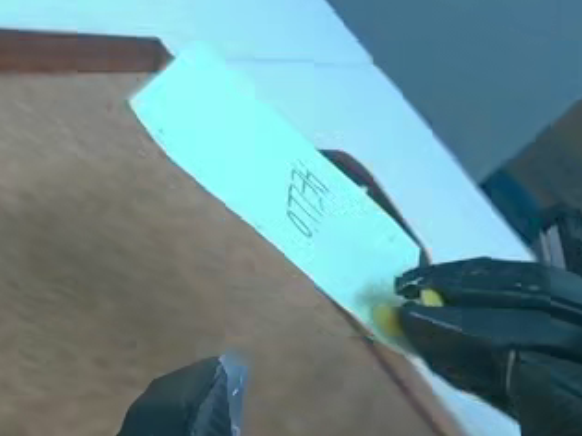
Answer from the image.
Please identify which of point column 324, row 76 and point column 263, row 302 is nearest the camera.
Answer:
point column 263, row 302
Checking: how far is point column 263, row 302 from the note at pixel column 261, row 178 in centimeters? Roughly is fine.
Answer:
12
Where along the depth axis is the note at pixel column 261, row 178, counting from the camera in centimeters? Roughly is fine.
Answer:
17
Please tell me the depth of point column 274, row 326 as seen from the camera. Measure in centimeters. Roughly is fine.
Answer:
27
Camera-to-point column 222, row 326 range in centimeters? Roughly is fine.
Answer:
25
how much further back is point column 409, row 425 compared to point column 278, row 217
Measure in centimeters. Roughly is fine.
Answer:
13
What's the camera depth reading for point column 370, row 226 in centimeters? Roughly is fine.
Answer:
17
